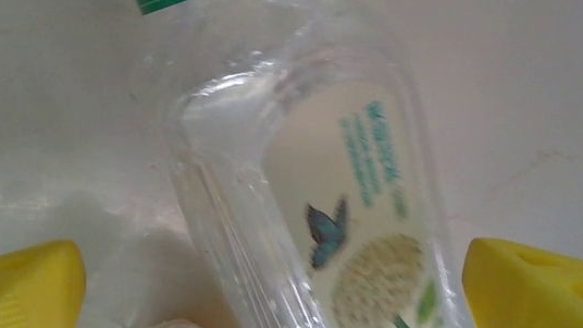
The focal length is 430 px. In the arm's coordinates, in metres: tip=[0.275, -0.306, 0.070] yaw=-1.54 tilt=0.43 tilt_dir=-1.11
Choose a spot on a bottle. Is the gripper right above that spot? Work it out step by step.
Bottle: at (275, 90)
Going straight down, the gripper lands at: (272, 261)
Error right in the image: about -0.001 m
Error up in the image: about 0.039 m
Image right, in the arm's axes = (cos(yaw), sin(yaw)) = (cos(-1.54), sin(-1.54)) = (0.031, -1.000)
Image up, in the arm's axes = (-sin(yaw), cos(yaw)) = (1.000, 0.031)
Move = error right * image right + error up * image up = -0.001 * (0.031, -1.000) + 0.039 * (1.000, 0.031) = (0.039, 0.002) m
New position = tip + move = (0.275, -0.306) + (0.039, 0.002) = (0.314, -0.304) m
Distance to move = sqrt(0.039^2 + 0.002^2) = 0.039 m
Lined up (within 0.02 m)? 0.039 >= 0.02, so no
